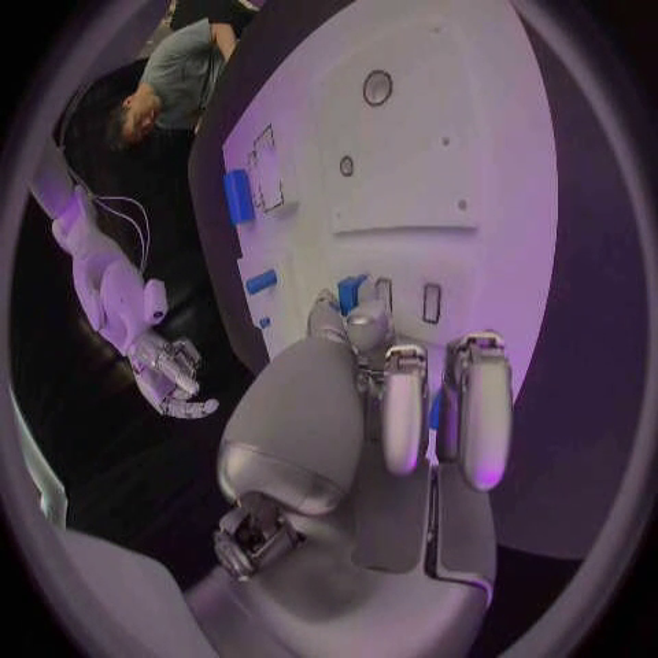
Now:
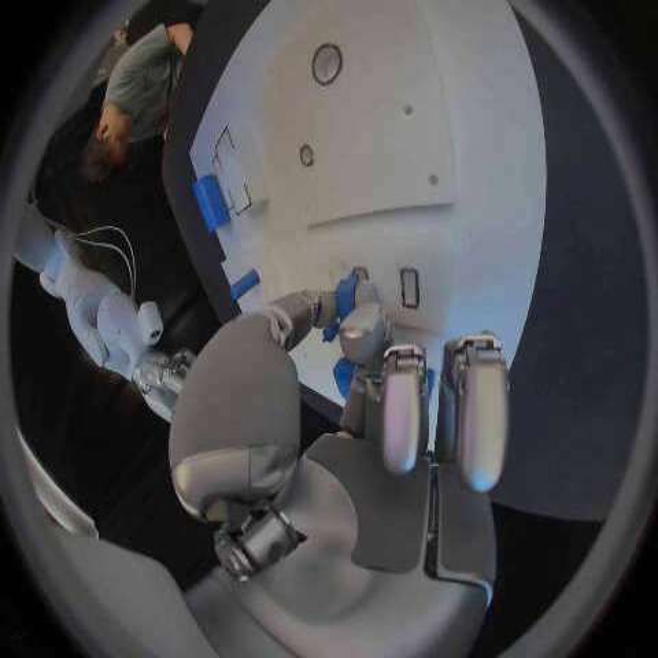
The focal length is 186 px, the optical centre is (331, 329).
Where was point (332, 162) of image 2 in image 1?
[371, 176]
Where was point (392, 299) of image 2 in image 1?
[413, 312]
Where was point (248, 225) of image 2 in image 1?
[274, 225]
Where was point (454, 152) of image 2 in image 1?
[481, 184]
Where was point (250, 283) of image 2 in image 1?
[266, 282]
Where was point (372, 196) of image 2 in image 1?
[405, 212]
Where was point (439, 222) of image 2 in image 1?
[463, 244]
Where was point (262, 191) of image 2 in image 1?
[294, 193]
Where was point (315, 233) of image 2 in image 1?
[344, 241]
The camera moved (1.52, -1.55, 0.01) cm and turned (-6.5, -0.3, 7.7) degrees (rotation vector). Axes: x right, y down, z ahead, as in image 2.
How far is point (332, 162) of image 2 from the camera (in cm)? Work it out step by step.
In image 1: (371, 176)
Lens distortion: too large to triangulate
Estimated depth ≈ 10.2 cm
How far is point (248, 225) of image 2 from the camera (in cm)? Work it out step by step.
In image 1: (274, 225)
Lens distortion: too large to triangulate
Estimated depth ≈ 19.8 cm
